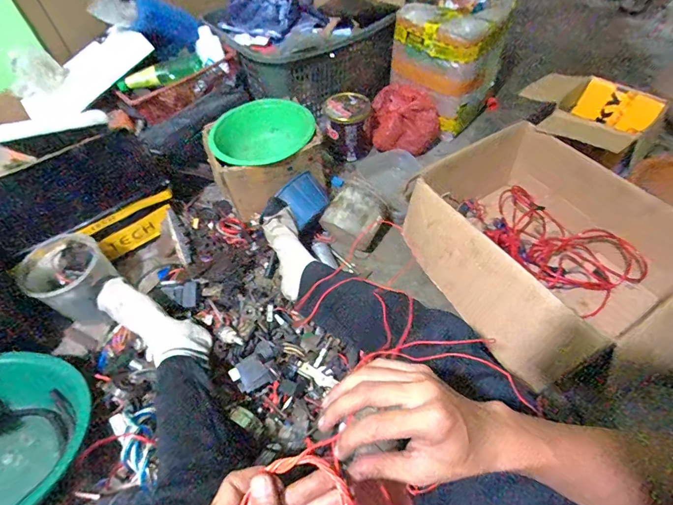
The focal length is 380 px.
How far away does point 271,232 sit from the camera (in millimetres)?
863

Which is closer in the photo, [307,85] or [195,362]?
[195,362]

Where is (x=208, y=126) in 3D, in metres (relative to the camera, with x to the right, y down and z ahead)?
(-0.350, -0.345, 1.041)

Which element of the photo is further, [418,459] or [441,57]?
[441,57]

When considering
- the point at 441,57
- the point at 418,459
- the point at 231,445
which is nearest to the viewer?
the point at 418,459

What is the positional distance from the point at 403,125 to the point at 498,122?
286 mm

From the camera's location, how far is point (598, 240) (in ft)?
2.91

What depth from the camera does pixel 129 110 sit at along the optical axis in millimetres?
1006

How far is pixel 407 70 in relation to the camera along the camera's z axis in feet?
3.87

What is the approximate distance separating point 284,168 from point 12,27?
2.419 feet

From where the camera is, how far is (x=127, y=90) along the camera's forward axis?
0.99 metres

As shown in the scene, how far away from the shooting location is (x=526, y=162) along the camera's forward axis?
95.2 cm

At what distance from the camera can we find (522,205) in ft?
3.29

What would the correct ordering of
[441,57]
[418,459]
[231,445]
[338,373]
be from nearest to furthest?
[418,459] < [231,445] < [338,373] < [441,57]

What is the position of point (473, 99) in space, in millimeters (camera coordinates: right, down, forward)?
(411, -459, 1137)

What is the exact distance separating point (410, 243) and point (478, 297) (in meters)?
0.23

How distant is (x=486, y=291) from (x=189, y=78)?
95.3cm

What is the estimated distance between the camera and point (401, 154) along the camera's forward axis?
3.834ft

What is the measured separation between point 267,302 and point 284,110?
0.53 m

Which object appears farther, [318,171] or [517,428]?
[318,171]

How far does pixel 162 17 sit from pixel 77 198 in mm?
511

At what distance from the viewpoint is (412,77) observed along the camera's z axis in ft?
3.90

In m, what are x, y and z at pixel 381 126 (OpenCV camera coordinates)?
(0.140, -0.396, 1.194)
